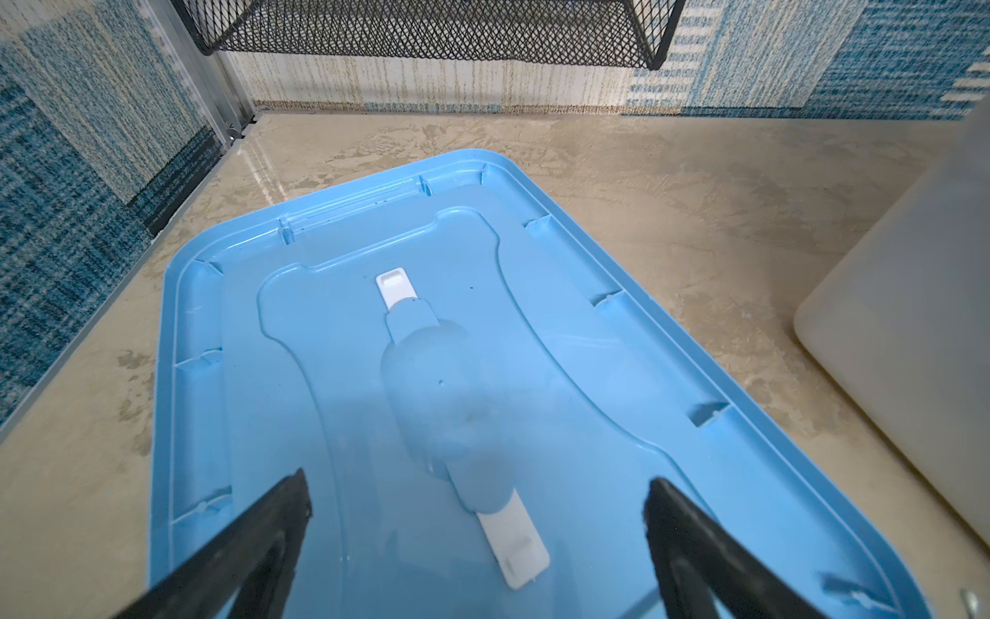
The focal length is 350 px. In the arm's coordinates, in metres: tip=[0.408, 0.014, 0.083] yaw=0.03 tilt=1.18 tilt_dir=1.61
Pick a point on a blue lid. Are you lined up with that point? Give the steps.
Blue lid: at (589, 429)
Spot straight below the gripper: (474, 538)
Offset right in the picture ≈ 0.054 m
Offset up in the picture ≈ 0.039 m
Picture right, in the arm's axes = (cos(yaw), sin(yaw)) = (cos(0.03), sin(0.03)) = (1.000, 0.030)
Picture up, in the arm's axes = (-sin(yaw), cos(yaw)) = (-0.030, 1.000)
Move = offset right × picture right + offset up × picture up = 0.054 × (1.000, 0.030) + 0.039 × (-0.030, 1.000) = (0.053, 0.041) m
Goal = tip + move = (0.408, 0.014) + (0.053, 0.041) = (0.461, 0.055) m
Length of the move = √(0.053² + 0.041²) = 0.067 m
Lined up (within 0.02 m)? 0.067 ≥ 0.02, so no
